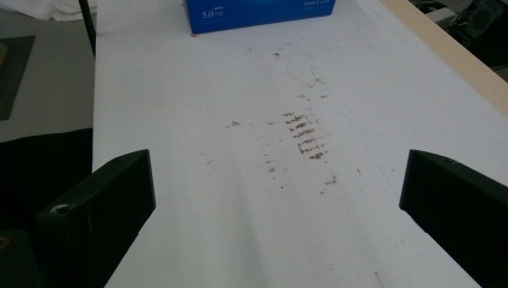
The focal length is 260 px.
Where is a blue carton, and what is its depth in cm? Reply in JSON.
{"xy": [213, 15], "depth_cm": 39.2}
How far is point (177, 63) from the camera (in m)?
0.373
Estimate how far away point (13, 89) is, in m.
1.193
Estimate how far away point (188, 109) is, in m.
0.326
